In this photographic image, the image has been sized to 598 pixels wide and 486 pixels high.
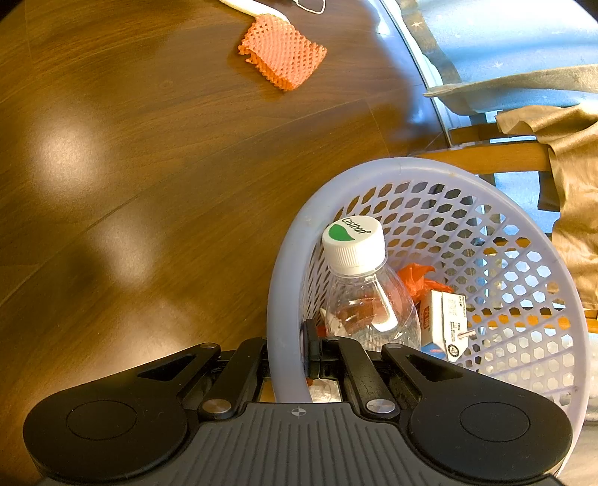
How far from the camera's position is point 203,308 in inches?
7.24

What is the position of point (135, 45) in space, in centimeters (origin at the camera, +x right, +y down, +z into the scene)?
(-12.2, -16.3, 14.4)

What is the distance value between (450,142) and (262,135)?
596 millimetres

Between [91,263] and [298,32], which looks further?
[298,32]

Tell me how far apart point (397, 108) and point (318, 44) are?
180mm

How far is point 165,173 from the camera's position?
16.8 cm

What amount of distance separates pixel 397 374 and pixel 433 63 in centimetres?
71.6

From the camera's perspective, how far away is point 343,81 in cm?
28.3

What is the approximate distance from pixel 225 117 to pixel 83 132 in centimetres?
11.1

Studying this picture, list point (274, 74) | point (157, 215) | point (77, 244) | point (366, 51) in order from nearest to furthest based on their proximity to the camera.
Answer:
1. point (77, 244)
2. point (157, 215)
3. point (274, 74)
4. point (366, 51)

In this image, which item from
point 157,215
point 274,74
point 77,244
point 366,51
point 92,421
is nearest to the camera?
point 92,421

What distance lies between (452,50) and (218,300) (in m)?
0.686

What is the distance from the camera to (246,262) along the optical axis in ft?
0.673

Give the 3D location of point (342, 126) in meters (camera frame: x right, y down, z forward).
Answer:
(0.055, -0.136, 0.271)

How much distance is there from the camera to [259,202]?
212 mm

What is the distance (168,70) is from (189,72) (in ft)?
0.057

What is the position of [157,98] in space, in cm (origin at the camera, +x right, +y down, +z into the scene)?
(-9.7, -11.3, 16.1)

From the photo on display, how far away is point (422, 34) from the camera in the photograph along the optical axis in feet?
1.382

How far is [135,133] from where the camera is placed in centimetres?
15.4

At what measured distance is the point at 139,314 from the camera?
0.509 ft

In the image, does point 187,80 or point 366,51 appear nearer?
point 187,80

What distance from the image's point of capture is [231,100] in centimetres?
19.8

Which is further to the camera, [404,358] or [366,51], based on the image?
[366,51]
